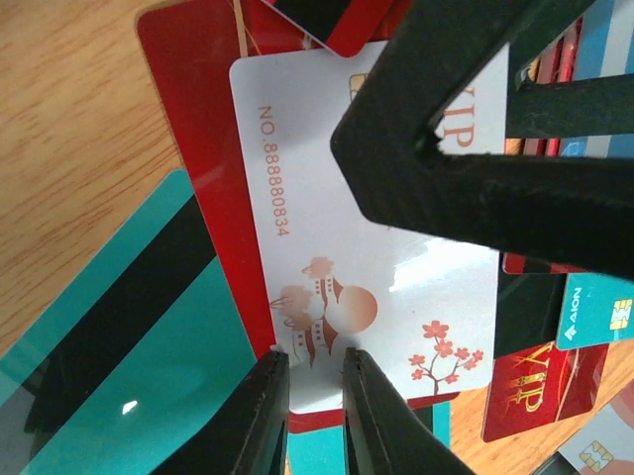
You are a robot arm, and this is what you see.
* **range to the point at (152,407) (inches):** 3.5
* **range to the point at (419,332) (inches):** 3.8
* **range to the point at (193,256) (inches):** 3.3
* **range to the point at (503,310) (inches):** 4.6
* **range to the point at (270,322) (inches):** 3.6
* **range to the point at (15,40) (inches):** 2.5
